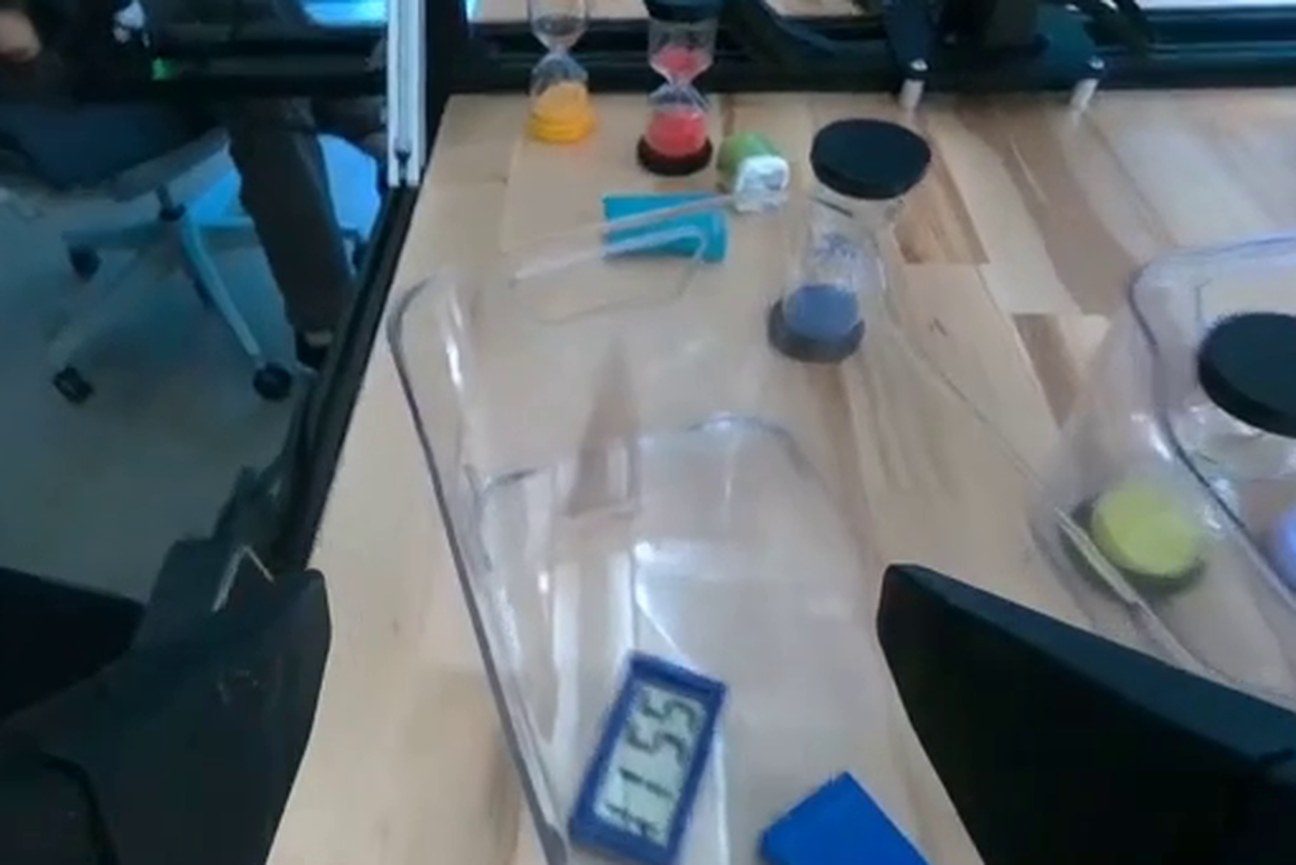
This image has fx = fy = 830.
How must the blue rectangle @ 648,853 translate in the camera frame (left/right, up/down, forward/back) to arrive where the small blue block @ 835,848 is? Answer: 5.4 centimetres to the right; 0.3 centimetres up; 0.4 centimetres back
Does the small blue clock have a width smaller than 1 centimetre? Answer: no
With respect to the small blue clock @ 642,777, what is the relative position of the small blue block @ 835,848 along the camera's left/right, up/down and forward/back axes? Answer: 5.3 centimetres to the right; 1.4 centimetres down; 1.8 centimetres back
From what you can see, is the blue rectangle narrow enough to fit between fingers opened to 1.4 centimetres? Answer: no
